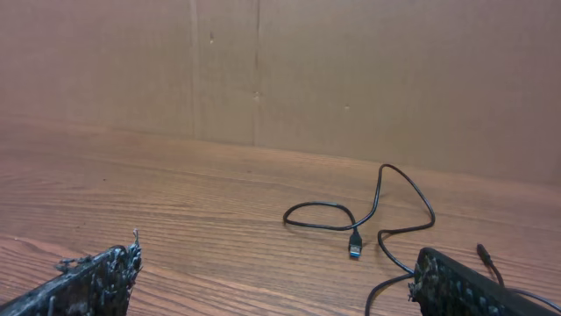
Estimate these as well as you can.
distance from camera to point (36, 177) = 19.1 in
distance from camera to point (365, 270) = 13.2 in
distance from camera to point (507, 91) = 20.4 in
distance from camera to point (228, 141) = 26.4 in
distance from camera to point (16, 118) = 29.7 in
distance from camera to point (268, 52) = 22.8 in
